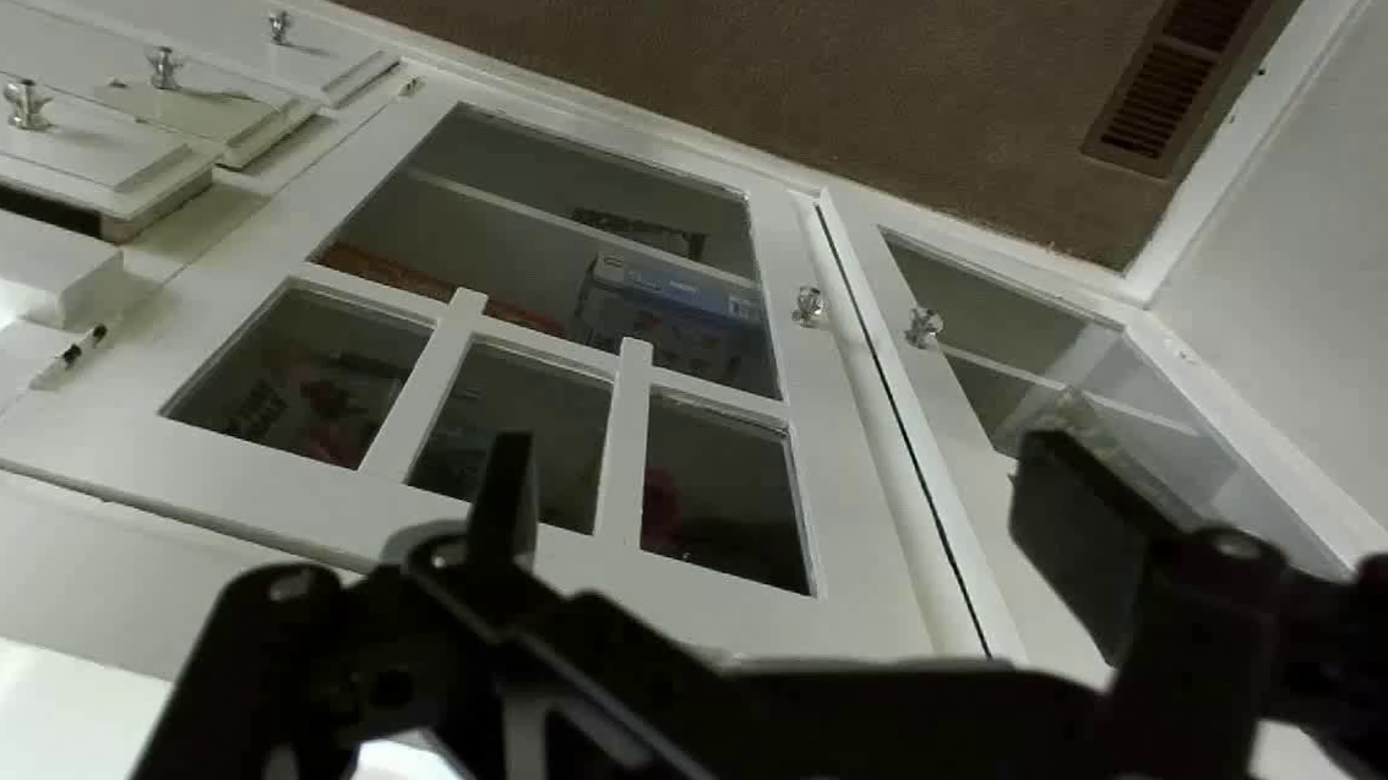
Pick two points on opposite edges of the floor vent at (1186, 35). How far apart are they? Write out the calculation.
Real size ≈ 12.0 cm
Edges: (1155, 18), (1233, 61)
Size in pixels = √((1233 - 1155)² + (61 - 18)²) = 89 px
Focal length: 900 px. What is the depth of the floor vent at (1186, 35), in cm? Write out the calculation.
Distance from the camera = focal length × real size / size in pixels = 900 × 12.0 / 89 = 121.3 cm
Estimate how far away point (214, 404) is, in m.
0.493
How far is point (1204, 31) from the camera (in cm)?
117.2
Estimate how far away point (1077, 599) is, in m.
0.140
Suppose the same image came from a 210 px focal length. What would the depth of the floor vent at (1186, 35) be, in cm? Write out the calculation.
Distance from the camera = focal length × real size / size in pixels = 210 × 12.0 / 89 = 28.3 cm
